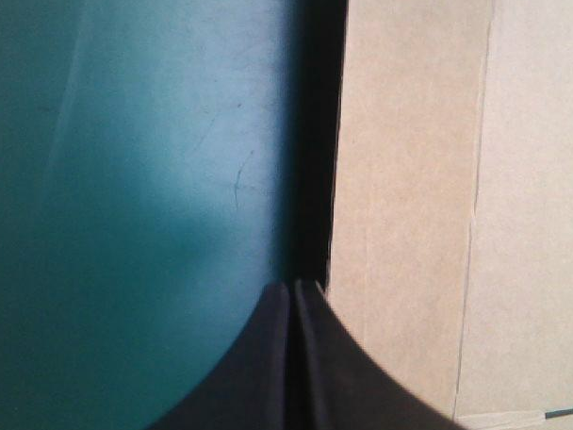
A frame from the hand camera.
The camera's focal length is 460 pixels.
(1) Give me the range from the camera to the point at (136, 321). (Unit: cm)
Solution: Approximately 19.2 centimeters
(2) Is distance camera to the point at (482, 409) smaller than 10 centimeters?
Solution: No
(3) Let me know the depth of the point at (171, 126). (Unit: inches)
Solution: Approximately 7.4 inches
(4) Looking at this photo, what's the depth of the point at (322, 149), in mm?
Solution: Approximately 208 millimeters
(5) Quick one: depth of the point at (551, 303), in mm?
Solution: Approximately 256 millimeters
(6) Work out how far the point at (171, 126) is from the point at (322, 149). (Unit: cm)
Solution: Approximately 6.6 centimeters
